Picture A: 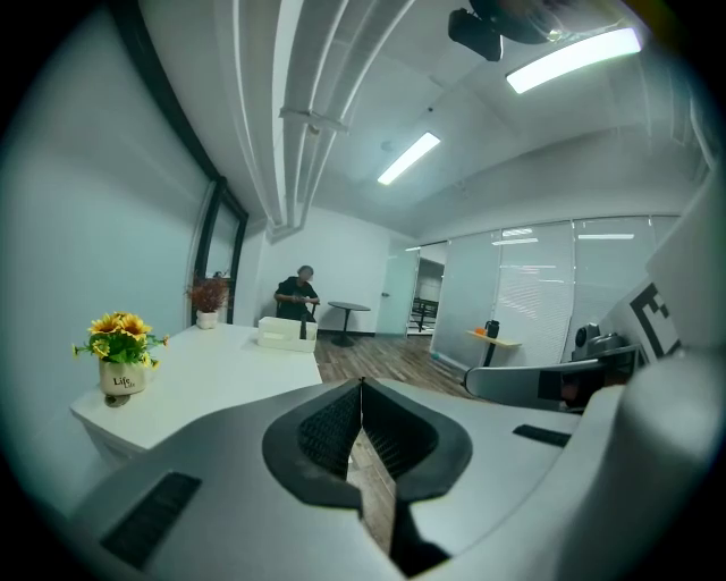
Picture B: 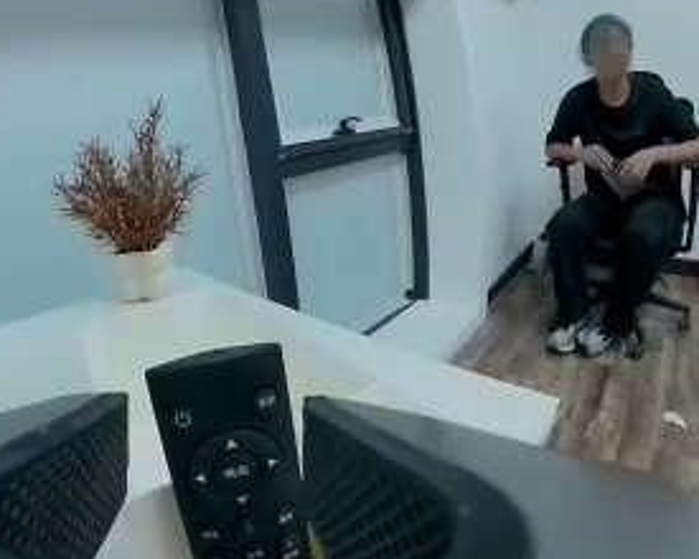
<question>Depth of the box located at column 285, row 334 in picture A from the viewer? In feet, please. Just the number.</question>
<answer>2.2</answer>
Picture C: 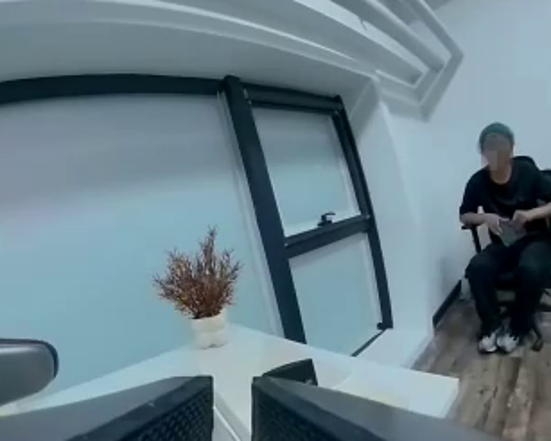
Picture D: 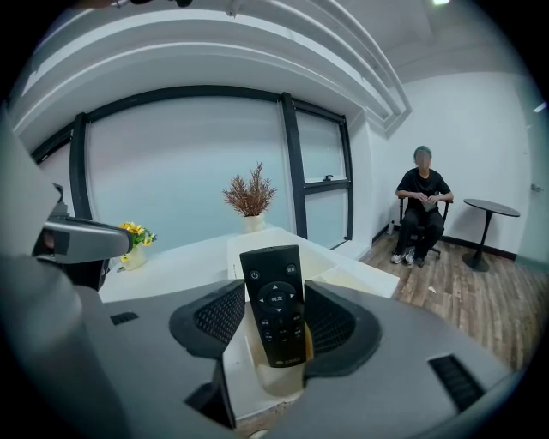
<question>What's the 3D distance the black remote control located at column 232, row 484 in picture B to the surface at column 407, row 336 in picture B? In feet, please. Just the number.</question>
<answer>5.6</answer>
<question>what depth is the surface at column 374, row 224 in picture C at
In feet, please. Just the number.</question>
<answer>6.2</answer>
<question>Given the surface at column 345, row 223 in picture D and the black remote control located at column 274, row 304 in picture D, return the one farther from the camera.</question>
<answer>surface at column 345, row 223 in picture D</answer>
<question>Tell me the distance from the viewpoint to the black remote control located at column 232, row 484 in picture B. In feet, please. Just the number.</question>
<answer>0.4</answer>
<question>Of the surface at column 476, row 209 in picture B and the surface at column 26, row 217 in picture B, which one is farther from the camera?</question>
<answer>surface at column 476, row 209 in picture B</answer>
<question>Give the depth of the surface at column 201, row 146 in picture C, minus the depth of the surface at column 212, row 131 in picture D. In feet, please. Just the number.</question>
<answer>1.4</answer>
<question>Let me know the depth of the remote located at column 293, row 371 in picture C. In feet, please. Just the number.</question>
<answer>0.6</answer>
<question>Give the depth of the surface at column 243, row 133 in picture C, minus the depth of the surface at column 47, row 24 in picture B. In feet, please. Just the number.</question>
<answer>2.2</answer>
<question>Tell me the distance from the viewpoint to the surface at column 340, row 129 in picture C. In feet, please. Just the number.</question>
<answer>6.2</answer>
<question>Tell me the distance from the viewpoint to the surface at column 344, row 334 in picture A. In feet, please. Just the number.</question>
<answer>10.5</answer>
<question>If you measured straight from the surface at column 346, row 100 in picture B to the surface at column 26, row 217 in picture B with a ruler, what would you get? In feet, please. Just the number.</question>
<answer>4.1</answer>
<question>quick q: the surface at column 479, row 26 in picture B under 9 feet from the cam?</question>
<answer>yes</answer>
